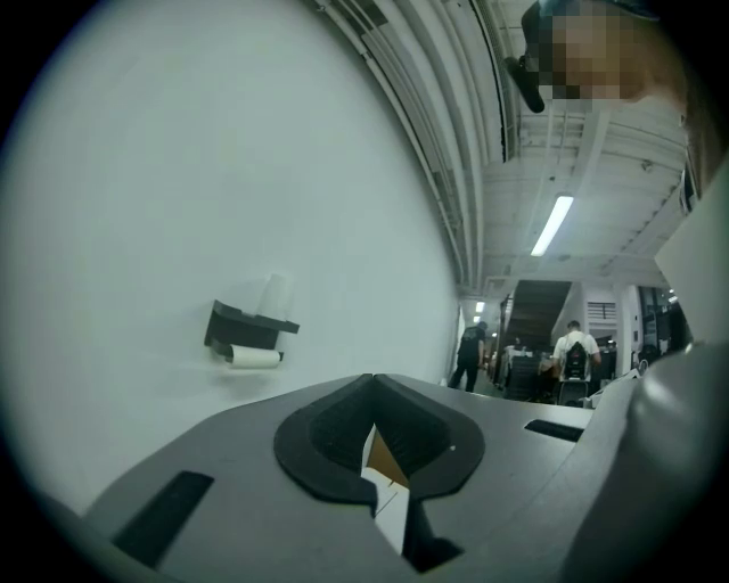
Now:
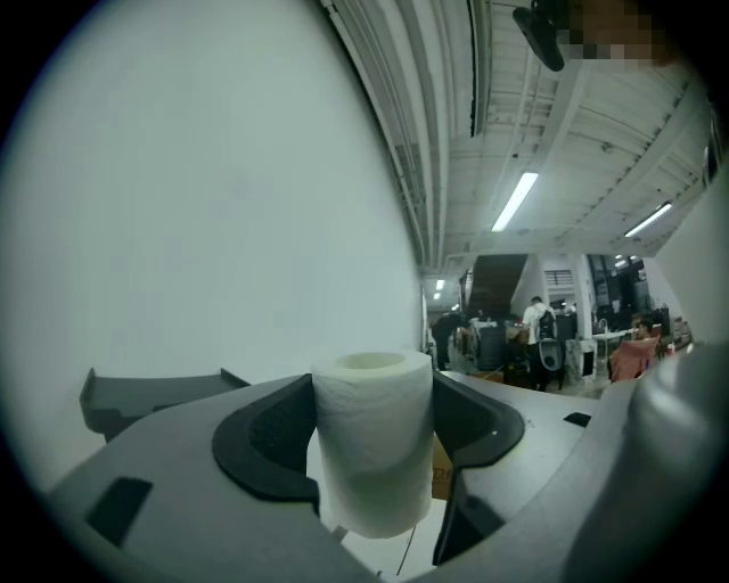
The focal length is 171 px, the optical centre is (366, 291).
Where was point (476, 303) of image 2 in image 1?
[515, 330]
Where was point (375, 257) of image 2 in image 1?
[401, 272]
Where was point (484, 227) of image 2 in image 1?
[524, 250]
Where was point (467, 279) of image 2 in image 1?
[507, 304]
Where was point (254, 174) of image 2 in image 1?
[313, 215]
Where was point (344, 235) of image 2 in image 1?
[373, 252]
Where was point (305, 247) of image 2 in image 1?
[342, 260]
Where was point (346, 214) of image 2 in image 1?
[377, 237]
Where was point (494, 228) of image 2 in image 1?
[534, 252]
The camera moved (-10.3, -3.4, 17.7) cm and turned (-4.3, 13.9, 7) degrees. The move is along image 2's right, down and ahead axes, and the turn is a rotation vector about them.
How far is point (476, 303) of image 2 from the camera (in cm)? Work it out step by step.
Same point in image 1: (515, 330)
Lens distortion: too large to triangulate
Depth by eye ≈ 410.2 cm
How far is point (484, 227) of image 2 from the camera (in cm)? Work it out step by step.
Same point in image 1: (524, 250)
Lens distortion: too large to triangulate
Depth by eye ≈ 248.2 cm
